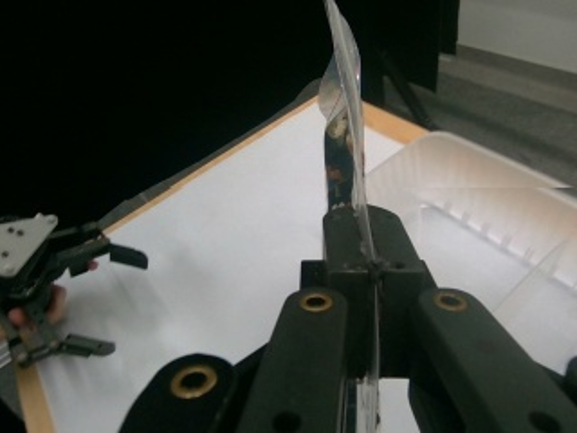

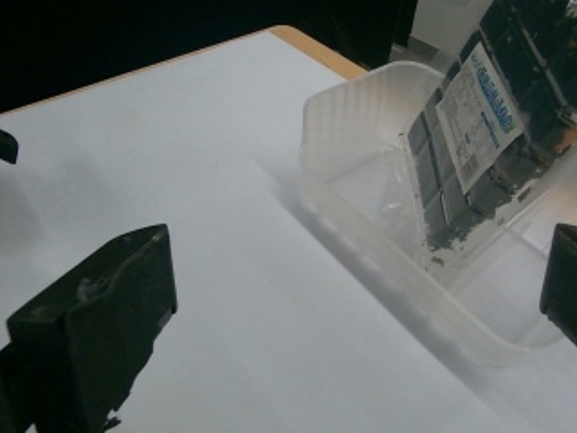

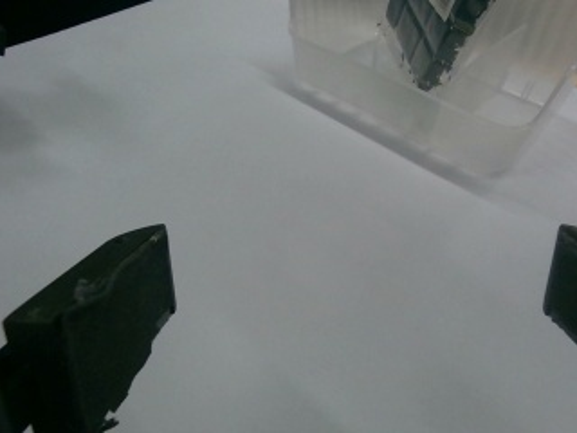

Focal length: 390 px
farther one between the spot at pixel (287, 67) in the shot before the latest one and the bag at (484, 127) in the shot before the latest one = the spot at pixel (287, 67) in the shot before the latest one
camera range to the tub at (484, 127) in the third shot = 25.0 cm
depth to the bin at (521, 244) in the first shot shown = 37.2 cm
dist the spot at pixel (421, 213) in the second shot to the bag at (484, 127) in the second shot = 9.6 cm
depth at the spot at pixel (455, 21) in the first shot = 173.1 cm
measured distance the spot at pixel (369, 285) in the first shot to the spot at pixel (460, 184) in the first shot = 38.7 cm
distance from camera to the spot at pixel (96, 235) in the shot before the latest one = 33.6 cm
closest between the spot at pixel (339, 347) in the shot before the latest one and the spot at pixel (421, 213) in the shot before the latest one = the spot at pixel (339, 347) in the shot before the latest one
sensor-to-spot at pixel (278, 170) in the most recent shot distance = 30.5 cm
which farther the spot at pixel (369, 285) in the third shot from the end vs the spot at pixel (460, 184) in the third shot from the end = the spot at pixel (460, 184) in the third shot from the end
